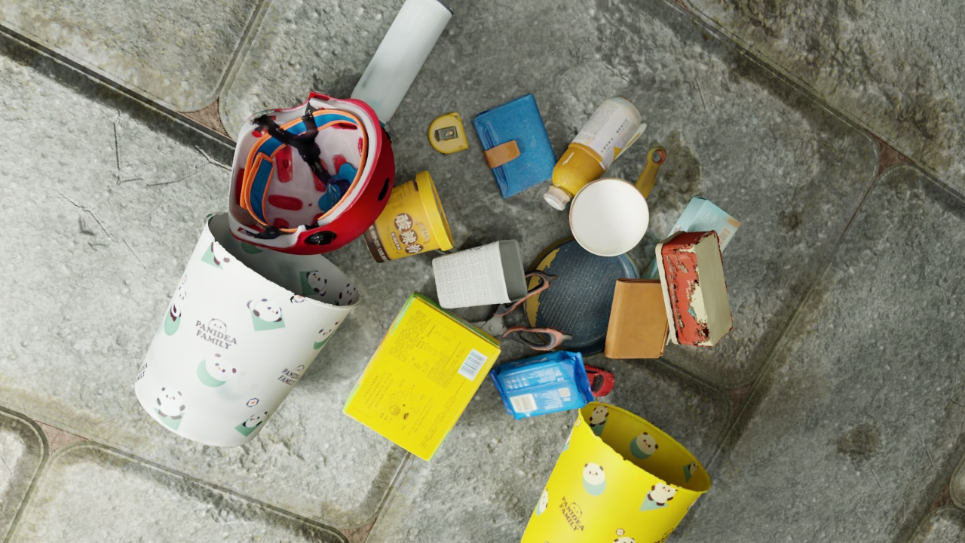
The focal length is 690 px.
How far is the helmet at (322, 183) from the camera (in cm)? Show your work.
Edge pixels: (230, 176), (395, 175)
Real size ≈ 21.8 cm
Size in the image = √((395 − 230)² + (176 − 175)²) = 165 px
Depth = focal length × real size ÷ size in the image = 690 × 21.8 ÷ 165 = 91.2 cm
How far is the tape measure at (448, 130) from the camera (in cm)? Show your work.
Edge pixels: (441, 115), (452, 153)
Real size ≈ 5.9 cm
Size in the image = √((452 − 441)² + (153 − 115)²) = 40 px
Depth = focal length × real size ÷ size in the image = 690 × 5.9 ÷ 40 = 101.8 cm
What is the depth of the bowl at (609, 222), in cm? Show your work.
Edge pixels: (569, 217), (649, 217)
Real size ≈ 11.8 cm
Size in the image = 649 − 569 = 80 px
Depth = focal length × real size ÷ size in the image = 690 × 11.8 ÷ 80 = 101.8 cm
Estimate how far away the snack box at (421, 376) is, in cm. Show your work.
Edge pixels: (459, 319), (386, 438)
Real size ≈ 21.4 cm
Size in the image = √((459 − 386)² + (438 − 319)²) = 140 px
Depth = focal length × real size ÷ size in the image = 690 × 21.4 ÷ 140 = 105.5 cm
